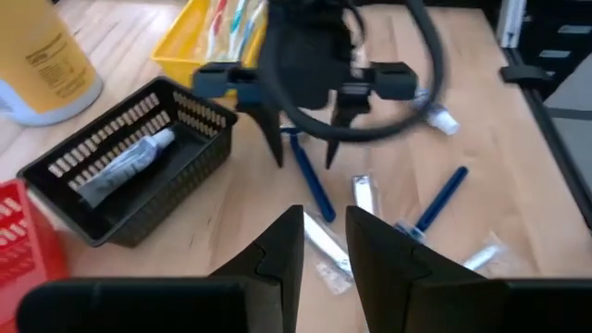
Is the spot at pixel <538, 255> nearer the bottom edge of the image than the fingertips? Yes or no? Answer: yes
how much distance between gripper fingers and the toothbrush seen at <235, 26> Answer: 13.8 in
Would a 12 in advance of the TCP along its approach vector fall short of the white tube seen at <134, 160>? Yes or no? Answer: no
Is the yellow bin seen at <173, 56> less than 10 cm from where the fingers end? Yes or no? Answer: no
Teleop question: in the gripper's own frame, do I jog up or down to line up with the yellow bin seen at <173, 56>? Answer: up
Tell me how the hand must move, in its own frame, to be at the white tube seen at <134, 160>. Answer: left: 6.5 in; down: 1.3 in; forward: 6.7 in
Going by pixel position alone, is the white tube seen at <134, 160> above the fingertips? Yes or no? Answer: yes
